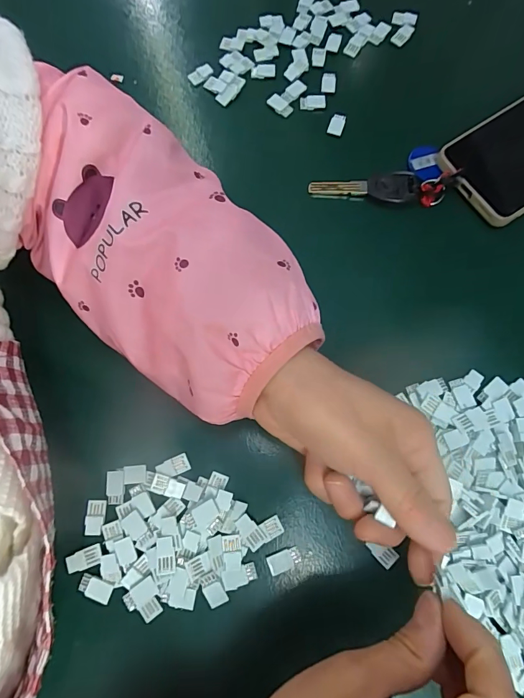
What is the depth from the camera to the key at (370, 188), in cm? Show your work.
Edges: (310, 196), (420, 184)
Physical span across the line of sight ≈ 8.6 cm
Apparent span = √((420 − 310)² + (196 − 184)²) = 111 px
Focal length ≈ 390 px
Depth = focal length × physical span / apparent span = 390 × 8.6 / 111 = 30.2 cm
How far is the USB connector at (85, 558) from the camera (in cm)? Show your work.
Edges: (66, 567), (101, 551)
Physical span across the line of sight ≈ 2.4 cm
Apparent span = √((101 − 66)² + (567 − 551)²) = 38 px
Depth = focal length × physical span / apparent span = 390 × 2.4 / 38 = 24.6 cm
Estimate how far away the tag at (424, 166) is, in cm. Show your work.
Edges: (424, 146), (424, 182)
Physical span across the line of sight ≈ 2.9 cm
Apparent span = 182 − 146 = 36 px
Depth = focal length × physical span / apparent span = 390 × 2.9 / 36 = 31.4 cm
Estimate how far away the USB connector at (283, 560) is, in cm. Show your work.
Edges: (268, 568), (300, 554)
Physical span across the line of sight ≈ 2.2 cm
Apparent span = √((300 − 268)² + (568 − 554)²) = 35 px
Depth = focal length × physical span / apparent span = 390 × 2.2 / 35 = 24.5 cm
